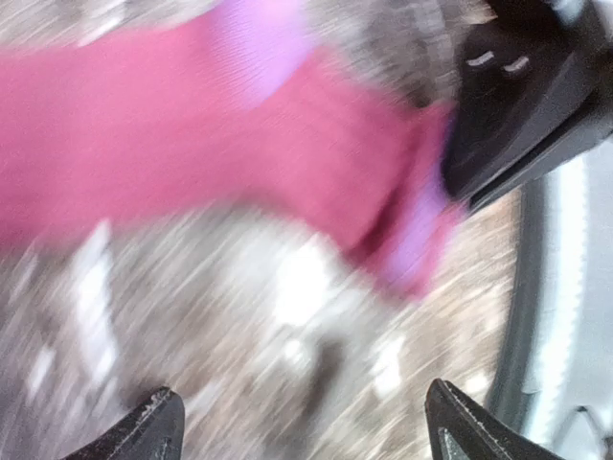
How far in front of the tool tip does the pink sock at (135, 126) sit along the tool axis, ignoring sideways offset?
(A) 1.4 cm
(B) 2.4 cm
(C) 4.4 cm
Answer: C
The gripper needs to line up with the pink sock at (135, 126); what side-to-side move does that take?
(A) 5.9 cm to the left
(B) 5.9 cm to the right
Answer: A
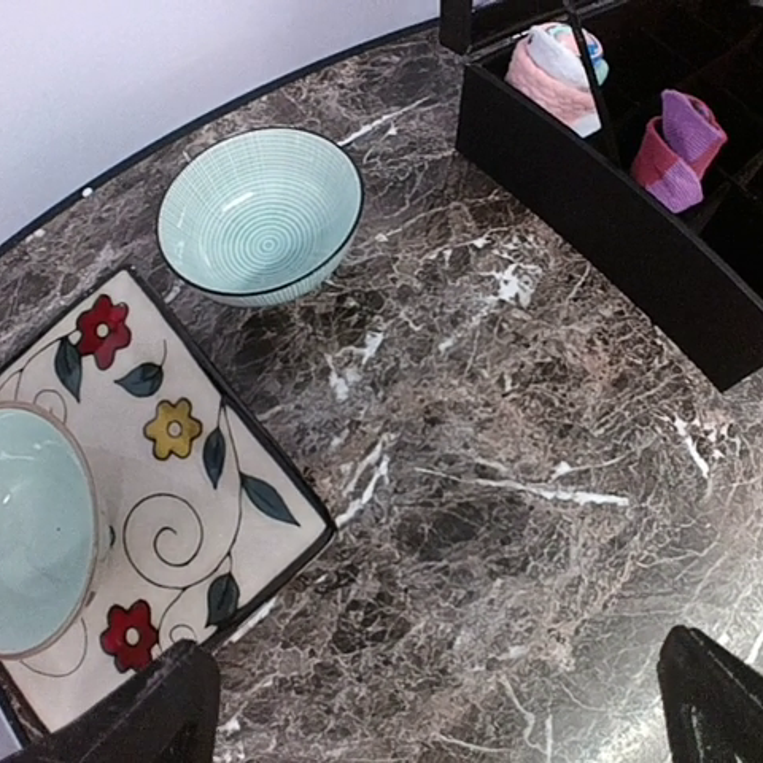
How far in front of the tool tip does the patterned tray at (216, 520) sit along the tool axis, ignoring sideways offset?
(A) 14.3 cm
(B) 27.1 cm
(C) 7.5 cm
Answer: A
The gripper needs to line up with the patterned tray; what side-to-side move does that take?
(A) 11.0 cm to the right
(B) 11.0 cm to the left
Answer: B
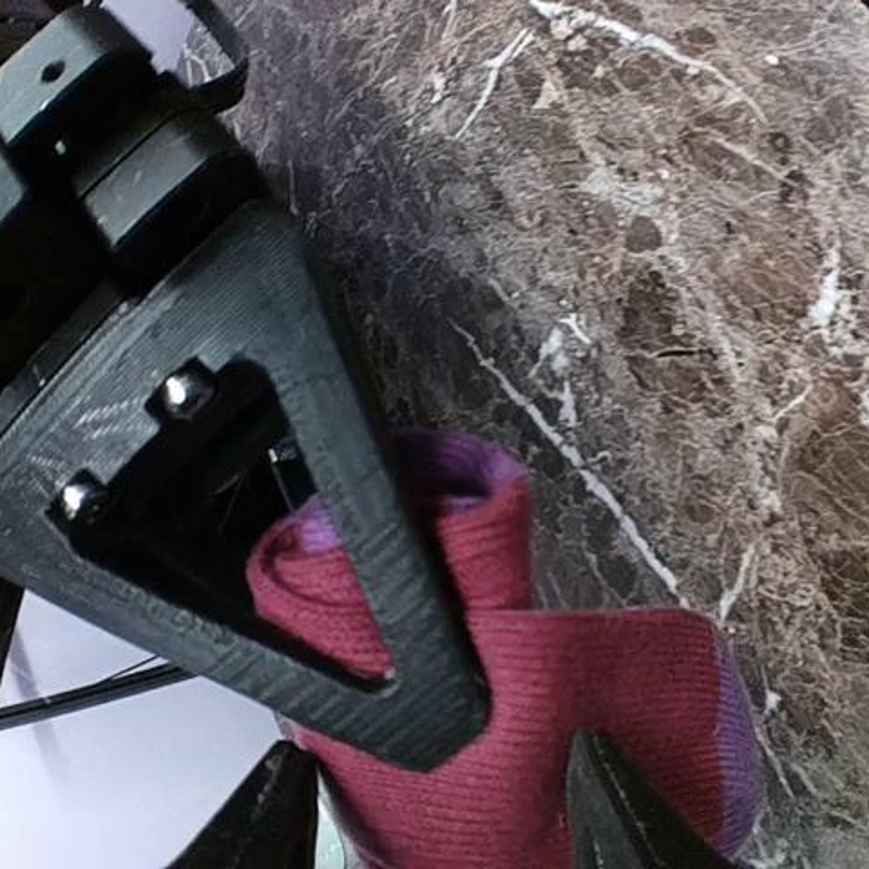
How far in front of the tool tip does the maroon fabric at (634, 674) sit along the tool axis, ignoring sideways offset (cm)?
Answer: 0.7 cm.
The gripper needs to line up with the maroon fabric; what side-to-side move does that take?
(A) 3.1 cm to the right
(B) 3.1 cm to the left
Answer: A
